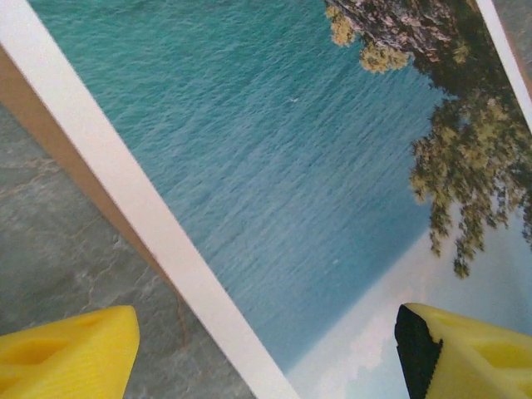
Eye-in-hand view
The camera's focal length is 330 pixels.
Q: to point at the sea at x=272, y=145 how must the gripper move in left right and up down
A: 2 mm right, then 27 mm up
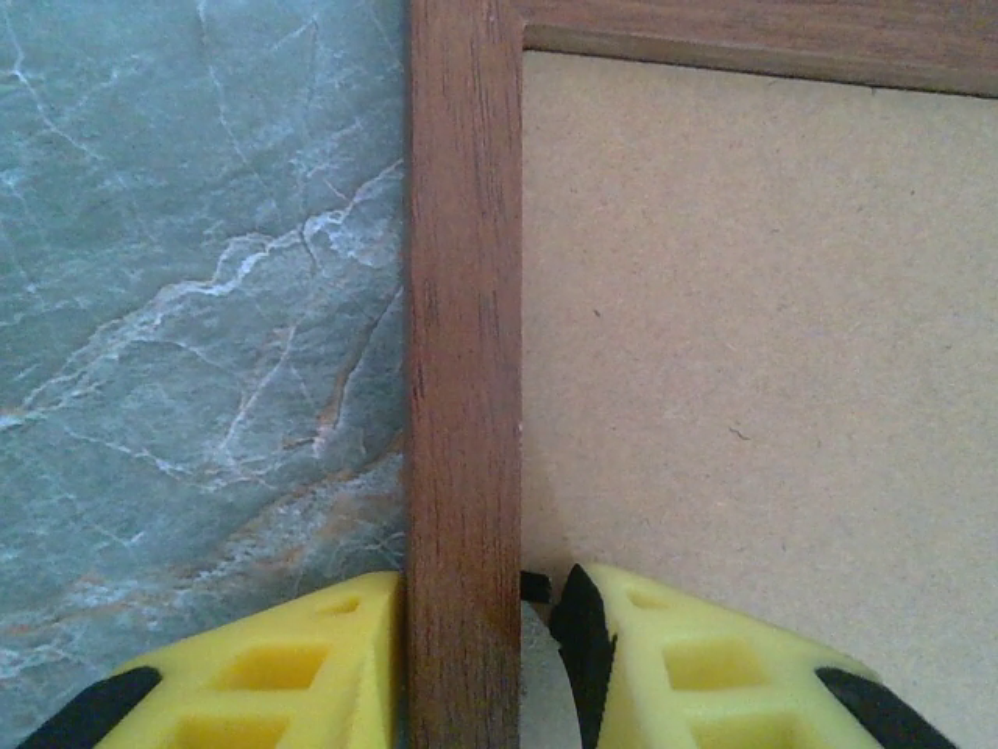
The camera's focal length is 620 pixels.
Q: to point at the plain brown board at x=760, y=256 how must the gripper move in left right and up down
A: 43 mm right, then 46 mm up
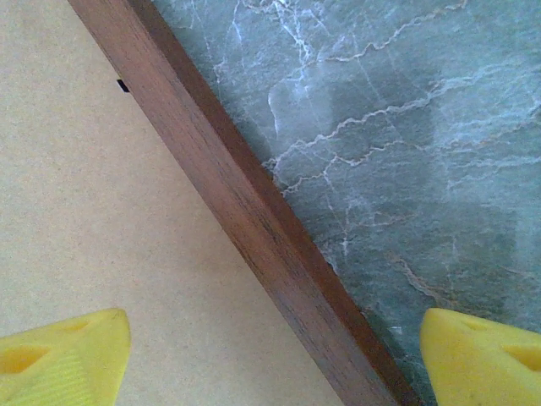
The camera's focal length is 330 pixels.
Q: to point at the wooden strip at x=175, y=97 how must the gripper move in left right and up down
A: 28 mm left, then 58 mm up
